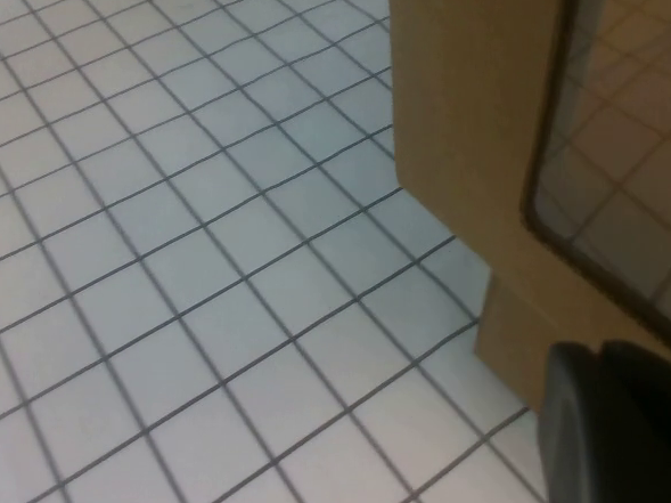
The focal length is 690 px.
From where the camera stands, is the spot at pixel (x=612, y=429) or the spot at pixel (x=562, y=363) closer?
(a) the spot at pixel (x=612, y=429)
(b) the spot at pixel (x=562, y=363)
(a) the spot at pixel (x=612, y=429)
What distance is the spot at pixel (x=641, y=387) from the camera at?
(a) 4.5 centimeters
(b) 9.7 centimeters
(b) 9.7 centimeters
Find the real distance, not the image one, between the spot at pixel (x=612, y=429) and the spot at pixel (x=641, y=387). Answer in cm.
1.5 centimeters
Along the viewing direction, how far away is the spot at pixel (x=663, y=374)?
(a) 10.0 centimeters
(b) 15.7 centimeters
(a) 10.0 centimeters
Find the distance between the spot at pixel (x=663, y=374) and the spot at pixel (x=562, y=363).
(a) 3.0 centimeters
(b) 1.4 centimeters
(b) 1.4 centimeters
